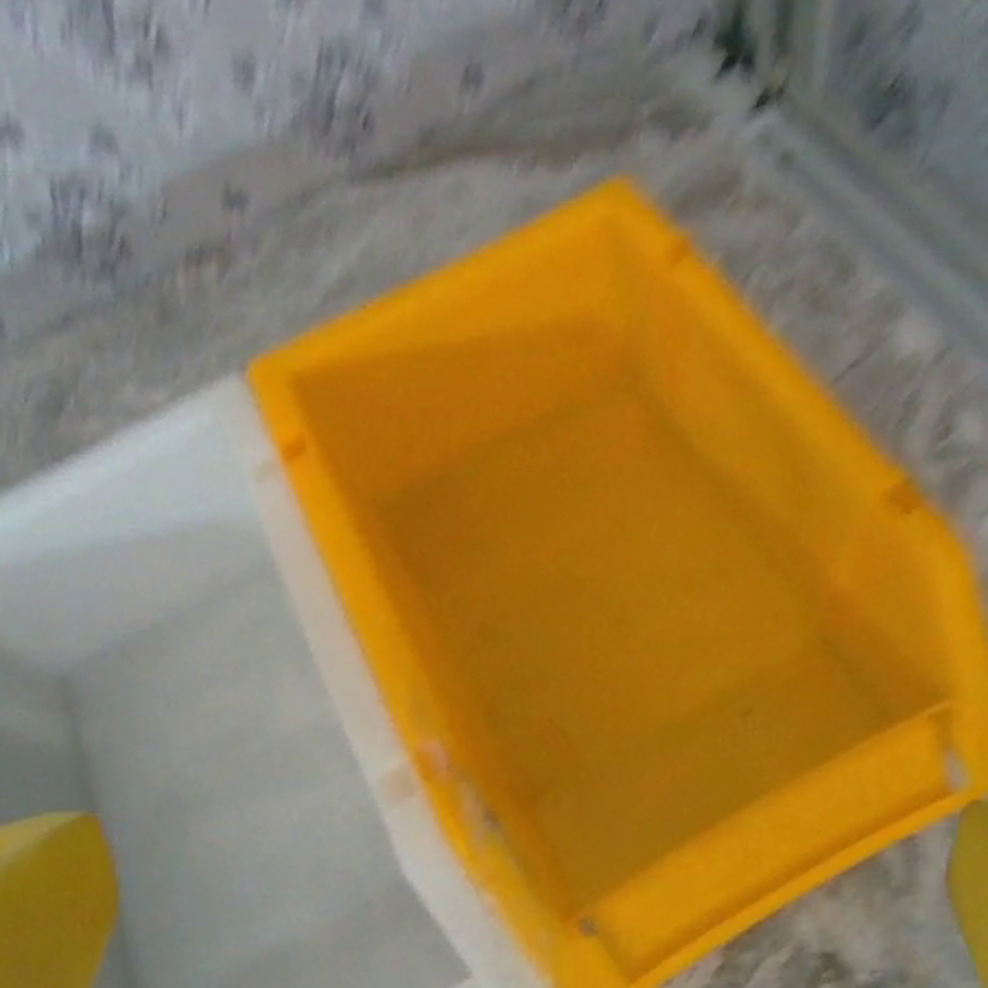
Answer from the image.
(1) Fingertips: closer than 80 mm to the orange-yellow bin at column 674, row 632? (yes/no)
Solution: no
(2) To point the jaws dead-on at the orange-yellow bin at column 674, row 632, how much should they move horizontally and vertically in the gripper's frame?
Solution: 45 mm to the right and 67 mm down
